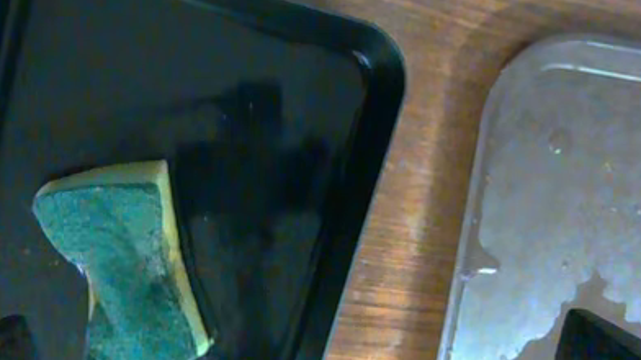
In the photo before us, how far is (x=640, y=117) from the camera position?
0.28 m

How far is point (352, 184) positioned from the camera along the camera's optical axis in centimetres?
25.9

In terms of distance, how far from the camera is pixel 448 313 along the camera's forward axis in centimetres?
28.6

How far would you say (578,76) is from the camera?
0.28 metres

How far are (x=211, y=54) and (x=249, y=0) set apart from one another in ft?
0.11

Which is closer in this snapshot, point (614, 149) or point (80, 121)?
point (80, 121)

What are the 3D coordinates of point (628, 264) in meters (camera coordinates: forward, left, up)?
(0.294, -0.167, -0.045)

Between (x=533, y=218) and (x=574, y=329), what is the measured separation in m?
0.20

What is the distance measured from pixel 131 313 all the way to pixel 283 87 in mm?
125

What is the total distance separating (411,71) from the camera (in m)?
0.27

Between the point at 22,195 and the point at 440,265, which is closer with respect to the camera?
the point at 22,195

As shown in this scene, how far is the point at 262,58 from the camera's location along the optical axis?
25.3 cm

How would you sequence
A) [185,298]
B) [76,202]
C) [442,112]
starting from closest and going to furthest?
[76,202]
[185,298]
[442,112]

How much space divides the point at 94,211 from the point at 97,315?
0.05 meters

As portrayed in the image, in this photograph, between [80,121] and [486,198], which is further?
[486,198]

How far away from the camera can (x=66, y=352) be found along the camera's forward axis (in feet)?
0.86

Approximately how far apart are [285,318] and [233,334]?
0.03m

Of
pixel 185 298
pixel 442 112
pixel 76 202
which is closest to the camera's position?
pixel 76 202

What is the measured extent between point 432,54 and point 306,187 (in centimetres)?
9.1

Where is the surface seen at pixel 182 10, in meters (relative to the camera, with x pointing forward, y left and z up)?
(0.245, 0.065, 0.080)

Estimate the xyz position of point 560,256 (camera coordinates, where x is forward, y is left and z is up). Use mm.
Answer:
(288, -127, -40)

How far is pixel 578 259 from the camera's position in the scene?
29.0 cm

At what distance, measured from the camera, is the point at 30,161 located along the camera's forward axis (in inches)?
9.73
